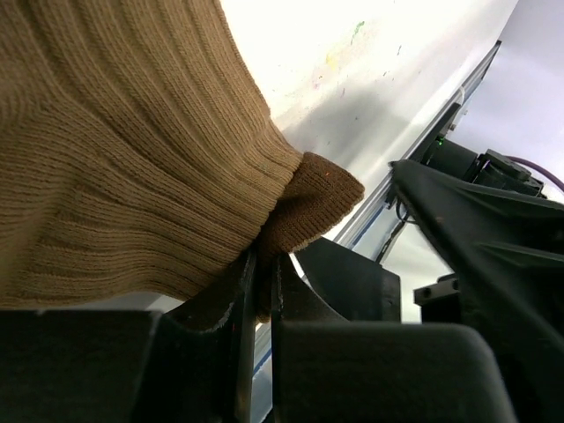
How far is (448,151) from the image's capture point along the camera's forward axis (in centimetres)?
46.0

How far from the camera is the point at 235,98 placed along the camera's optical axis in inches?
3.77

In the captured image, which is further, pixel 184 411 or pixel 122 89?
pixel 122 89

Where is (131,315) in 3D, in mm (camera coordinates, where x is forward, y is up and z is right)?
(34, -10, -15)

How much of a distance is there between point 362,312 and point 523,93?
0.657 meters

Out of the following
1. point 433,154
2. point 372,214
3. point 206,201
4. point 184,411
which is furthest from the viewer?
point 433,154

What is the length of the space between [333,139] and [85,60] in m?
0.146

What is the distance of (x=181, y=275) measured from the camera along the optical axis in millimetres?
123

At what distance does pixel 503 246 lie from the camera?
0.403 feet

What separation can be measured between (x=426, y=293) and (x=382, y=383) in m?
0.191

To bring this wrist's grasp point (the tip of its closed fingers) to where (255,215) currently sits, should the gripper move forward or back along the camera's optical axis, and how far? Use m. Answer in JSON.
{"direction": "back", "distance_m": 0.023}

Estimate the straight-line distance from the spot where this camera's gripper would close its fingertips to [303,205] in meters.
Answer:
0.028

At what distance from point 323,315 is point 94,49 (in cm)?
7.0

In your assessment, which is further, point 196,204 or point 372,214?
point 372,214

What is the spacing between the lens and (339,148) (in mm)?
209

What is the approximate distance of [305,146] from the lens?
16.8cm

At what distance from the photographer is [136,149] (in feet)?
0.270

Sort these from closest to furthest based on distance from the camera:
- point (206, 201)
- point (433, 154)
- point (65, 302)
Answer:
1. point (65, 302)
2. point (206, 201)
3. point (433, 154)

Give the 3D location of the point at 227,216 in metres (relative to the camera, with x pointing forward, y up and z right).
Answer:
(0.119, -0.001, -0.018)

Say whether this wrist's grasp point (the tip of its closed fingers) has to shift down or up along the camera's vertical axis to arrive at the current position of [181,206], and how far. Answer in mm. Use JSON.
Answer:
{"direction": "up", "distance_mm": 20}

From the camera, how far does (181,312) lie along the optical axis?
7.8 cm

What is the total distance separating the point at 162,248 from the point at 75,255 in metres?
0.028

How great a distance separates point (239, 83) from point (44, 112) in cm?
4.8

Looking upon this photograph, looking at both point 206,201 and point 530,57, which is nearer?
point 206,201

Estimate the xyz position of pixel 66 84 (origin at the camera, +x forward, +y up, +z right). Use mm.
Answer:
(63, 24, -40)

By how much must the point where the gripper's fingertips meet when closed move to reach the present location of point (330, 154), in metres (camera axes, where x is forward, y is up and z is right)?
(0.053, 0.052, 0.035)

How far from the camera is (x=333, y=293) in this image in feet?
0.580
